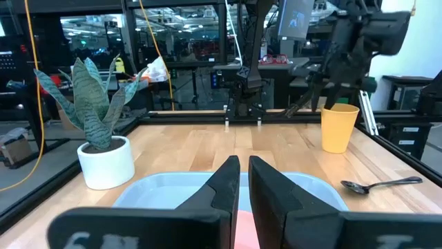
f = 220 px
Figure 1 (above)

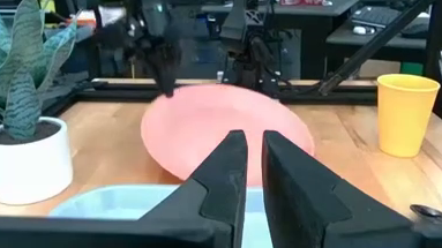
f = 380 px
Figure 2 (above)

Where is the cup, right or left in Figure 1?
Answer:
right
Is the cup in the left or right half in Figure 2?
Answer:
right
